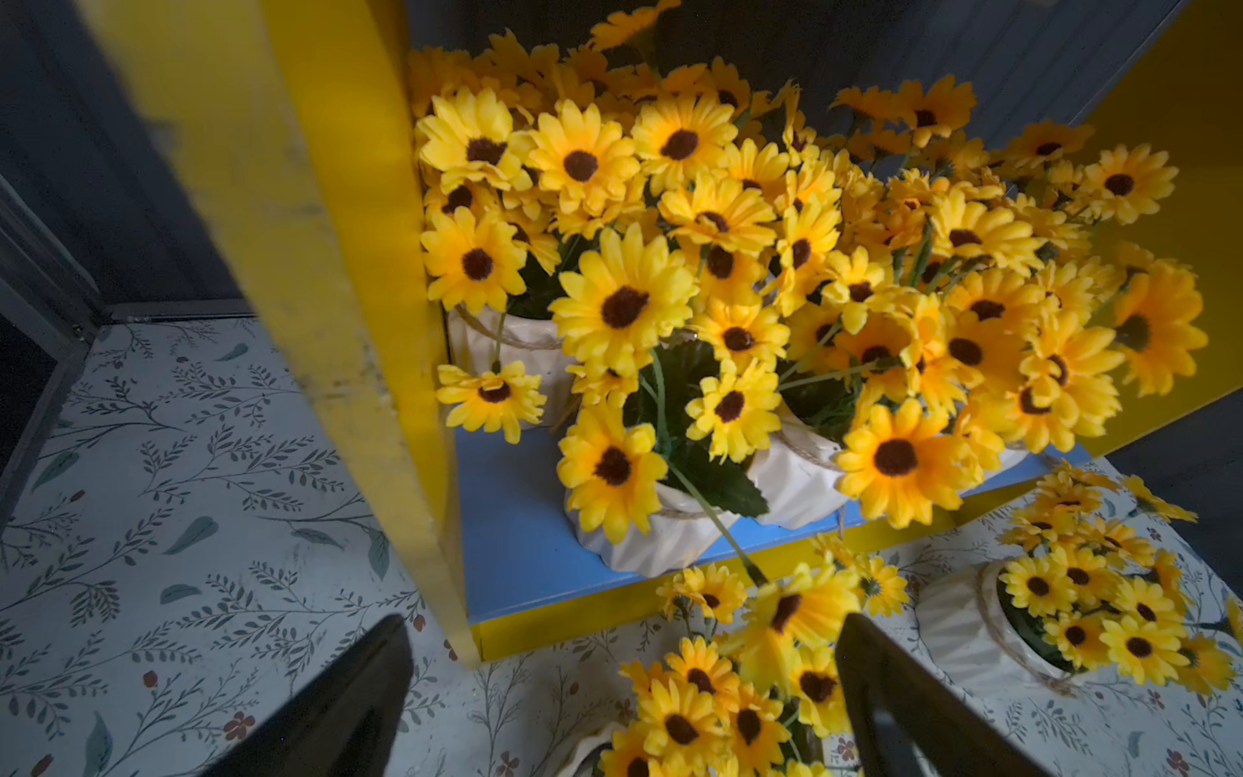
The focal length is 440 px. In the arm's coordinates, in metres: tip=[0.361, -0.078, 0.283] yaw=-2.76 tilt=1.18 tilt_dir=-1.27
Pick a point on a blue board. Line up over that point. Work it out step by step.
Blue board: pixel (528, 564)
Spot straight below the gripper: (544, 734)
Offset right in the image ≈ -0.023 m
Offset up in the image ≈ 0.056 m
Image right, in the arm's axes = (cos(yaw), sin(yaw)) = (cos(-2.76), sin(-2.76)) = (-0.928, -0.372)
Image up, in the arm's axes = (-sin(yaw), cos(yaw)) = (0.372, -0.928)
Move = offset right * image right + offset up * image up = -0.023 * (-0.928, -0.372) + 0.056 * (0.372, -0.928) = (0.042, -0.043) m
Target = tip + move = (0.361, -0.078) + (0.042, -0.043) = (0.403, -0.121) m
Length of the move = sqrt(0.042^2 + (-0.043)^2) = 0.060 m
Lined up before the move (within 0.02 m)? 0.060 >= 0.02, so no
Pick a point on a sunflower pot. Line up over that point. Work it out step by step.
Sunflower pot: pixel (977, 649)
Spot straight below the gripper: (544, 734)
Offset right in the image ≈ 0.332 m
Offset up in the image ≈ 0.052 m
Image right, in the arm's axes = (cos(yaw), sin(yaw)) = (cos(-2.76), sin(-2.76)) = (-0.928, -0.372)
Image up, in the arm's axes = (-sin(yaw), cos(yaw)) = (0.372, -0.928)
Move = offset right * image right + offset up * image up = 0.332 * (-0.928, -0.372) + 0.052 * (0.372, -0.928) = (-0.289, -0.172) m
Target = tip + move = (0.361, -0.078) + (-0.289, -0.172) = (0.072, -0.250) m
Length of the move = sqrt((-0.289)^2 + (-0.172)^2) = 0.336 m
Lined up before the move (within 0.02 m)? 0.336 >= 0.02, so no
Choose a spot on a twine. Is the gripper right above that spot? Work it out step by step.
Twine: pixel (1059, 684)
Spot straight below the gripper: (544, 734)
Offset right in the image ≈ 0.364 m
Offset up in the image ≈ 0.027 m
Image right, in the arm's axes = (cos(yaw), sin(yaw)) = (cos(-2.76), sin(-2.76)) = (-0.928, -0.372)
Image up, in the arm's axes = (-sin(yaw), cos(yaw)) = (0.372, -0.928)
Move = offset right * image right + offset up * image up = 0.364 * (-0.928, -0.372) + 0.027 * (0.372, -0.928) = (-0.328, -0.160) m
Target = tip + move = (0.361, -0.078) + (-0.328, -0.160) = (0.033, -0.238) m
Length of the move = sqrt((-0.328)^2 + (-0.160)^2) = 0.365 m
Lined up (within 0.02 m)? 0.365 >= 0.02, so no
